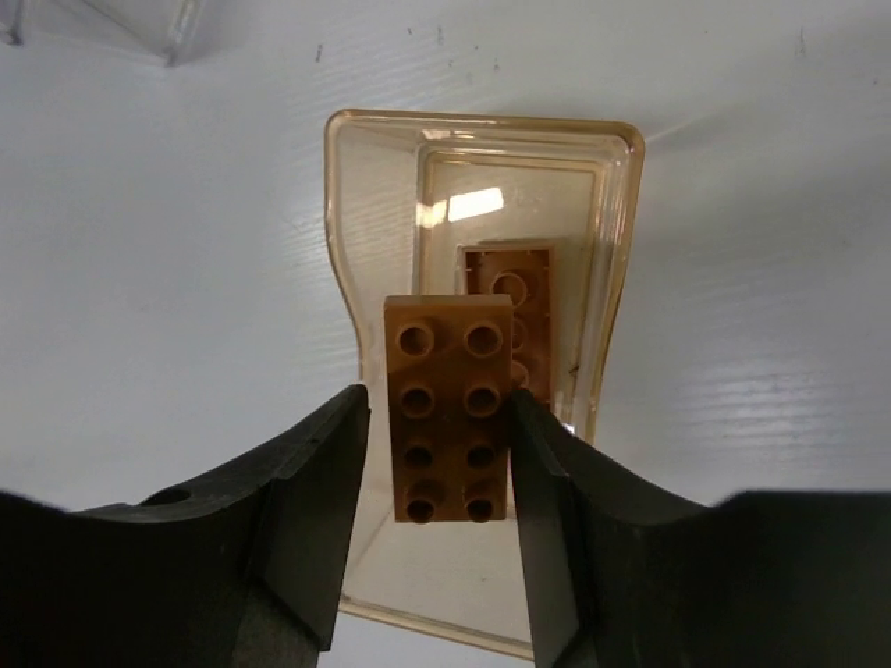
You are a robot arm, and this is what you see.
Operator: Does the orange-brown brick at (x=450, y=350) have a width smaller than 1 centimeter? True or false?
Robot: false
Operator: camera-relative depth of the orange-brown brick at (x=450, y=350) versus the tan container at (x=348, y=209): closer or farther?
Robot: closer
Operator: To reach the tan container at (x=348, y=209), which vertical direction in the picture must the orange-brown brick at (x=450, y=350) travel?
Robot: up
